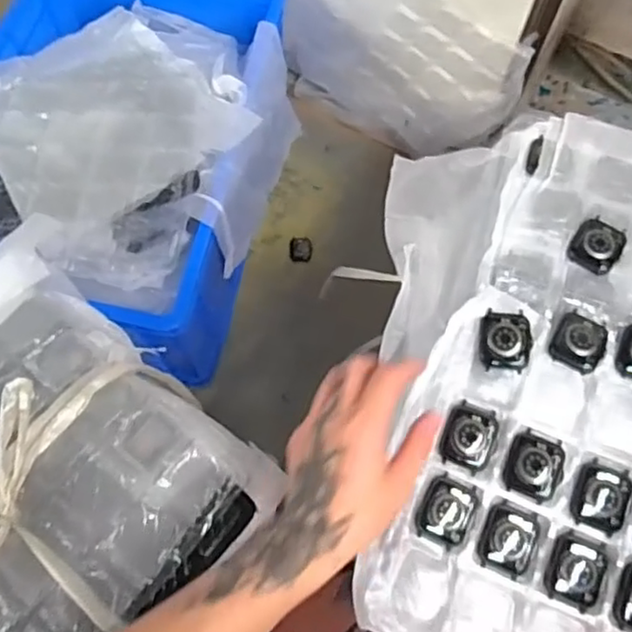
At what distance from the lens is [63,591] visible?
54.5 cm

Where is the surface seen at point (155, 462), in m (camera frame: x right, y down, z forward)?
(-0.142, 0.129, 0.585)

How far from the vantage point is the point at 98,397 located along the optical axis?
2.017 ft

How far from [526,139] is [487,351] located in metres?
0.212

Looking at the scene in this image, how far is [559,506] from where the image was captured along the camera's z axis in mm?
484

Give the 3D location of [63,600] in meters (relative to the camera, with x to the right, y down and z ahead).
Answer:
(-0.207, 0.232, 0.544)

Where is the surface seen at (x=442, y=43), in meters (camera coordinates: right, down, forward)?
(0.179, -0.386, 0.927)

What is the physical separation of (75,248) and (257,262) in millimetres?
384

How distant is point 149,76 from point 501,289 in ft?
1.969

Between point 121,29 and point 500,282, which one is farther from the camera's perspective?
point 121,29

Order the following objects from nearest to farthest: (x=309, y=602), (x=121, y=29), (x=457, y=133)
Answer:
(x=309, y=602) → (x=121, y=29) → (x=457, y=133)

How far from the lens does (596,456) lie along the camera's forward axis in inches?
19.15

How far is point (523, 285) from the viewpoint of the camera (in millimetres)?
534

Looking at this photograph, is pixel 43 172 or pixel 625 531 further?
pixel 43 172

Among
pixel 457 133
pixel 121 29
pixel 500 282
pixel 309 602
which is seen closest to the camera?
pixel 500 282

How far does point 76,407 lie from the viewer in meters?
0.593

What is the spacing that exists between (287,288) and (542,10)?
553mm

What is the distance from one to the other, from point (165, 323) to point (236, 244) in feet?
0.536

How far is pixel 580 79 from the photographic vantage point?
1.224 metres

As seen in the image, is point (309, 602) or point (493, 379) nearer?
point (493, 379)

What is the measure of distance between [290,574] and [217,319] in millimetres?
658

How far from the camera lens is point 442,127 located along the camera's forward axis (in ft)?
3.458

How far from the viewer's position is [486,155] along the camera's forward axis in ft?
2.067
